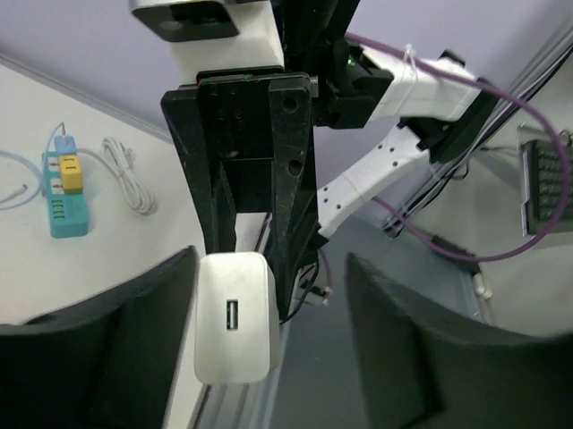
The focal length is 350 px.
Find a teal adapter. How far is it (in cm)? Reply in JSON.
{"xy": [68, 214], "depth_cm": 51.0}
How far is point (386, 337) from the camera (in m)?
0.10
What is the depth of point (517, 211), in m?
0.90
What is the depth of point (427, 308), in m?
0.09
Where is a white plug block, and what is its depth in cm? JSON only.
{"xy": [235, 301], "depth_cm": 14.7}
